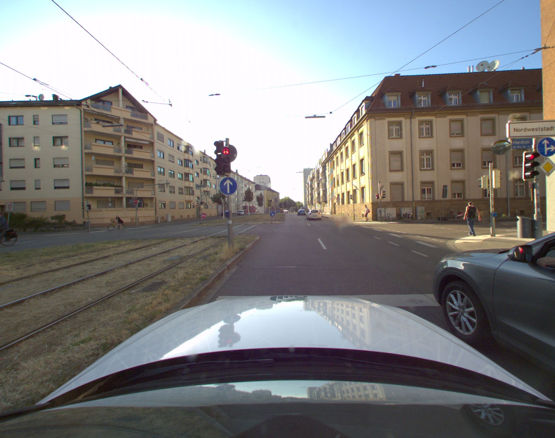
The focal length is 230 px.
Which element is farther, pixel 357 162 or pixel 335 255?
pixel 357 162

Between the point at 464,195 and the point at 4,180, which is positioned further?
the point at 464,195

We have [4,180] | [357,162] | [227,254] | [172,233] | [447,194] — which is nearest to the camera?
[227,254]

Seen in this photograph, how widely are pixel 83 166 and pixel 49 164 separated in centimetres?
513

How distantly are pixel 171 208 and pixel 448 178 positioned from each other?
4117 centimetres

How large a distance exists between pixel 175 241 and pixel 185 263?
5693mm

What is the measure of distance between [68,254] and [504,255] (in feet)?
38.7

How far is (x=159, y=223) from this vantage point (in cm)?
3669

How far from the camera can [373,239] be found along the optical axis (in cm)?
1081

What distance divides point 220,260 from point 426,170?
84.2ft

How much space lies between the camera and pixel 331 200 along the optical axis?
151 feet

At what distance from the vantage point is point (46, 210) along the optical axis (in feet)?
101

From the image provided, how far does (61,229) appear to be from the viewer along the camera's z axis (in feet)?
89.0

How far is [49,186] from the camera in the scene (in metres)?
30.6

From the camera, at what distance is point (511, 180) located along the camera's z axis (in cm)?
2340

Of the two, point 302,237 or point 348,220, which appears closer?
point 302,237

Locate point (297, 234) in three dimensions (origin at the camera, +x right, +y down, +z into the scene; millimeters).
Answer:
(1212, 878, 13550)

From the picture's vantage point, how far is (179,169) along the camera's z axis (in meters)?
44.4

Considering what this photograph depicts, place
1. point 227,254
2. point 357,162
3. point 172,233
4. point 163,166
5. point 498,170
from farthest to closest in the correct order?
point 163,166 > point 357,162 > point 172,233 > point 498,170 > point 227,254

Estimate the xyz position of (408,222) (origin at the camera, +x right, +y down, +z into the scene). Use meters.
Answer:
(12.63, 0.27, 21.56)

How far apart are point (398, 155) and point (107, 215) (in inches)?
1439

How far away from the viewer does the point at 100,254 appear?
887cm

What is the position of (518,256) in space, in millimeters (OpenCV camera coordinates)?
(2129, 322, 1949)
